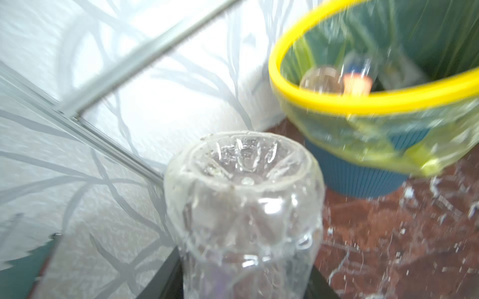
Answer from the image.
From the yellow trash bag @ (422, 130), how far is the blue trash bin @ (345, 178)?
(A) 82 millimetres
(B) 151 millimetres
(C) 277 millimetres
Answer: (B) 151 millimetres
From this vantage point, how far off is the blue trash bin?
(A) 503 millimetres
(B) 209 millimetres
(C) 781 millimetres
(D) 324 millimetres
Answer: (D) 324 millimetres
